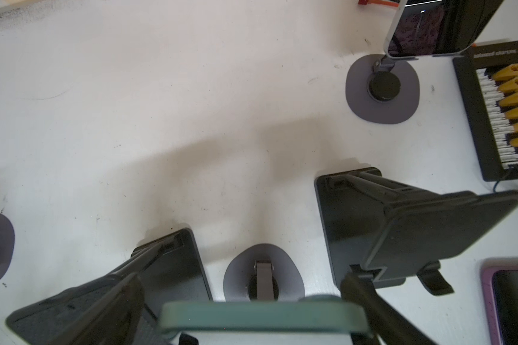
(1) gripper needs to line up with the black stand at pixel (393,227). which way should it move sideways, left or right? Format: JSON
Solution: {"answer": "right"}
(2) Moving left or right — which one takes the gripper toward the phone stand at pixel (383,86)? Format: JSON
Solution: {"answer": "right"}
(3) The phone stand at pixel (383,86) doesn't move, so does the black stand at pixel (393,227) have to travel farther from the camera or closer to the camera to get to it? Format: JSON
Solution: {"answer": "farther"}
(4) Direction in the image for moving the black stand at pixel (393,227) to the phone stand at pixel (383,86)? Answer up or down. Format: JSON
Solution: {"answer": "up"}
